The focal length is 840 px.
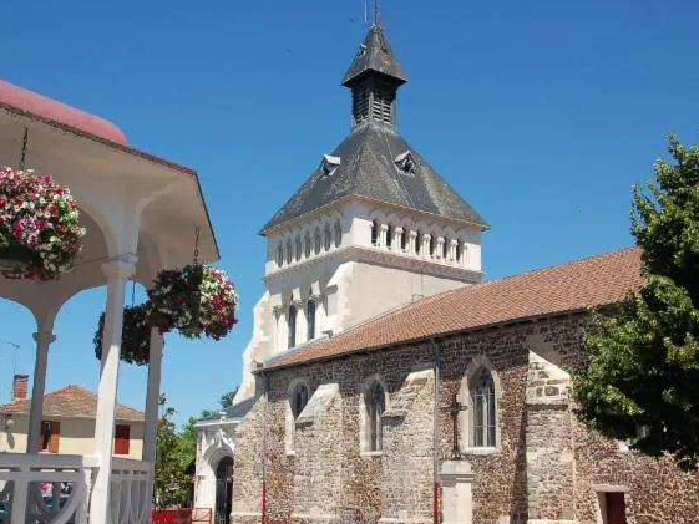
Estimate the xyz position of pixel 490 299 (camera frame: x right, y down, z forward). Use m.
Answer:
(4.57, 1.21, 27.08)

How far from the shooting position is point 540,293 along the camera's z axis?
2458 centimetres

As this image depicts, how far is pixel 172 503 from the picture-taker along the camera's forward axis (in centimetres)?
3129

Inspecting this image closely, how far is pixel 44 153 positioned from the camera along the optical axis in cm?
745

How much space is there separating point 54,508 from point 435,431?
1634 centimetres

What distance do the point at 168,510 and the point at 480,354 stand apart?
934 cm

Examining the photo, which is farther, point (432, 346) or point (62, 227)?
point (432, 346)

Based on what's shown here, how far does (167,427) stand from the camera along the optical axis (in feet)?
124

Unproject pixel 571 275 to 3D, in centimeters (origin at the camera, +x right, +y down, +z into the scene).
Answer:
(673, 42, 2530)

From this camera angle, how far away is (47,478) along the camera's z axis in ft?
22.2

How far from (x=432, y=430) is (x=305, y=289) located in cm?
1729

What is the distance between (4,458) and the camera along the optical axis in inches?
251

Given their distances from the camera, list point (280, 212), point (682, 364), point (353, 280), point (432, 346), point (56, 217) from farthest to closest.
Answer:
point (280, 212) → point (353, 280) → point (432, 346) → point (682, 364) → point (56, 217)

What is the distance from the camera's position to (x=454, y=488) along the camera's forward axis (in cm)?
2262

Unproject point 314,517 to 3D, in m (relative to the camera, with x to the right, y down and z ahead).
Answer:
(-1.18, 8.64, 28.34)

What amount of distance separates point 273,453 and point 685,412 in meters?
23.0

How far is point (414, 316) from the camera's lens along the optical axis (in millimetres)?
30634

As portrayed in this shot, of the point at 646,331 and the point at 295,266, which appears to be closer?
the point at 646,331

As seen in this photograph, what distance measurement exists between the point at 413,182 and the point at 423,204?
174 centimetres

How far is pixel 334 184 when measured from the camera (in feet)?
136

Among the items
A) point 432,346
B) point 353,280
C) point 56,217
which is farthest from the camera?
point 353,280

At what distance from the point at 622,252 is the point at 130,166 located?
66.7 ft

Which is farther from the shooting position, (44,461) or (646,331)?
(646,331)
